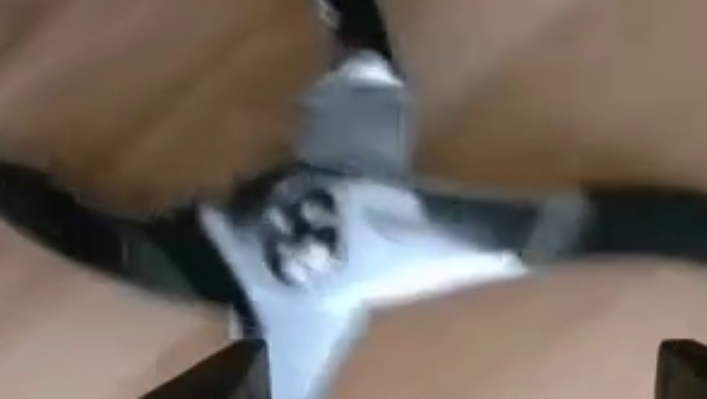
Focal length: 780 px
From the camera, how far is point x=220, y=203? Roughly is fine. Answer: Around 10 centimetres.
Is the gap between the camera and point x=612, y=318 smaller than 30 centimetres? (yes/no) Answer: Yes.
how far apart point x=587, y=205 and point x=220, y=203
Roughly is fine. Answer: Around 6 centimetres.
